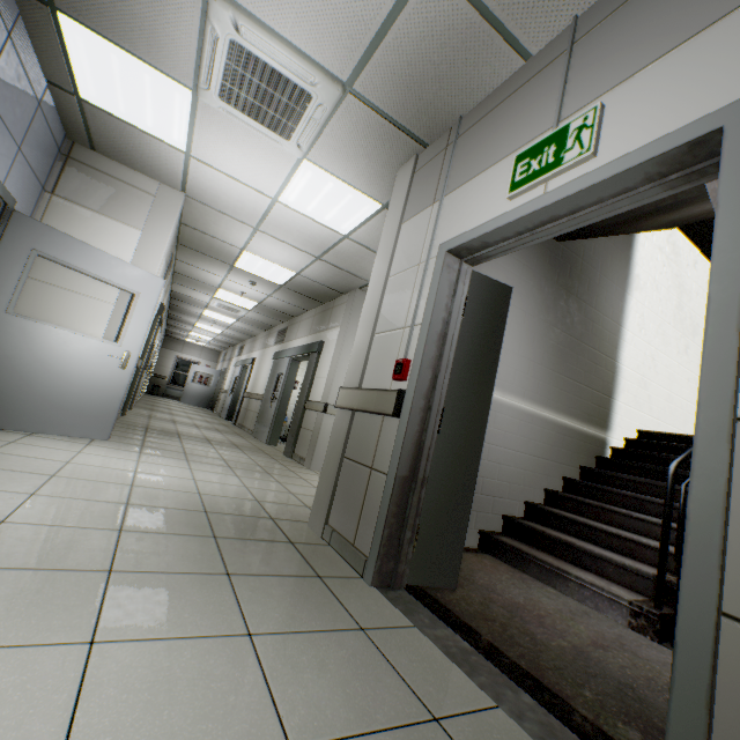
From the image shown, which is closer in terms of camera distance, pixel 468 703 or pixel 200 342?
pixel 468 703

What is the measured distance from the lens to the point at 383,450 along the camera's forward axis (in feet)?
7.96

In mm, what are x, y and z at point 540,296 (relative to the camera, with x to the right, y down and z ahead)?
(1928, -830, 4184)

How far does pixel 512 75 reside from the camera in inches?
94.7

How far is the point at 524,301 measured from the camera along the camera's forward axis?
4043mm

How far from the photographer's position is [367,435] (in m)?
2.65

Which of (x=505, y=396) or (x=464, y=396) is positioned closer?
(x=464, y=396)

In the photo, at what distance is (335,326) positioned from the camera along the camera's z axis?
7.14 meters

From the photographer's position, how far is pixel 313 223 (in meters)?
4.86

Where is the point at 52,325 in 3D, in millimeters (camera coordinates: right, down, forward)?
(-3229, -453, 3764)

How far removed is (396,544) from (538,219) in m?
1.96

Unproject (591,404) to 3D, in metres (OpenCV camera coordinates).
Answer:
(2.77, 0.43, 4.62)

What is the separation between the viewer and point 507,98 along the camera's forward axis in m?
2.38

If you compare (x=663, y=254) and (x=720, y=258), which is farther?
(x=663, y=254)

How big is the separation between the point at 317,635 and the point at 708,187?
13.0ft

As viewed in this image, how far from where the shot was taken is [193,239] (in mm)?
6359

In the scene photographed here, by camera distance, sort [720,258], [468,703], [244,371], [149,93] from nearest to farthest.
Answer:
[720,258] → [468,703] → [149,93] → [244,371]

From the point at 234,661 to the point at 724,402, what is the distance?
1.70m

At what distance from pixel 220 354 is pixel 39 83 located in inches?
759

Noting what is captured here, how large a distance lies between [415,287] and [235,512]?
2.18 meters

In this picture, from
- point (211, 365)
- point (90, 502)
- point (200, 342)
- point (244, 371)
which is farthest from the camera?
point (211, 365)

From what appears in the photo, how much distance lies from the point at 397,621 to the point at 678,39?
9.13 ft

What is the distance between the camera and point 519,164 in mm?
2041
